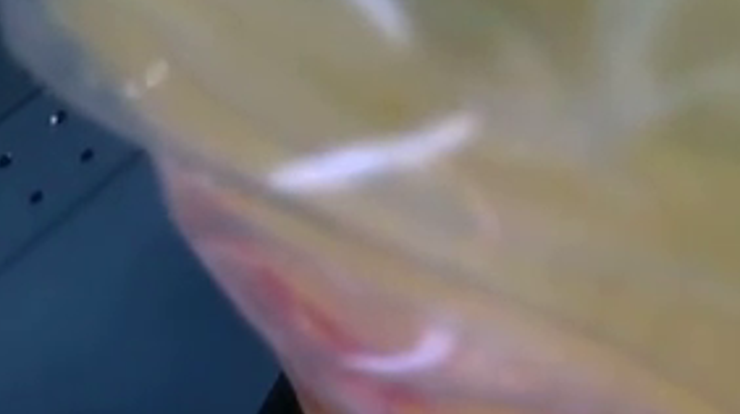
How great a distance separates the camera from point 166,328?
12.70 inches

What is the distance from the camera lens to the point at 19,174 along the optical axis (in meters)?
0.330

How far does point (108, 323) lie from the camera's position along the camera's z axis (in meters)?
0.327

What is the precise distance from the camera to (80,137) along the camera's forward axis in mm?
342

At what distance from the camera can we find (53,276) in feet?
1.120
